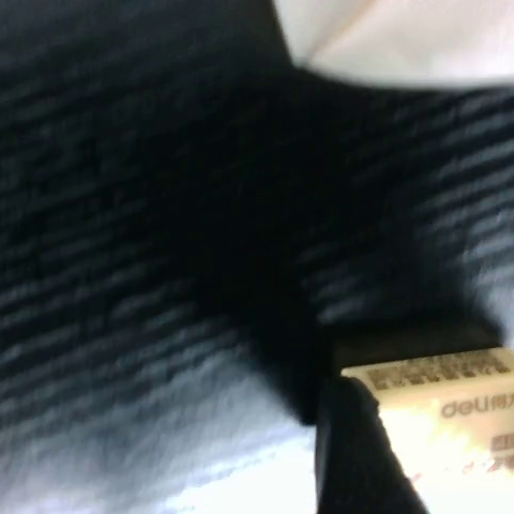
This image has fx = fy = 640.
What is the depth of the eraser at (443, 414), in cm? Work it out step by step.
True span ≈ 2.2 cm
Opposite edges: (437, 354), (451, 482)
Span in pixels = √((451 - 437)² + (482 - 354)²) = 129 px
Distance from the camera = focal length × true span / span in pixels = 640 × 2.2 / 129 = 10.9 cm
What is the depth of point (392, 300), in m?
0.12
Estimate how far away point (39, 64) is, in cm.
11.1
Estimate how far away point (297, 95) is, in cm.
11.5
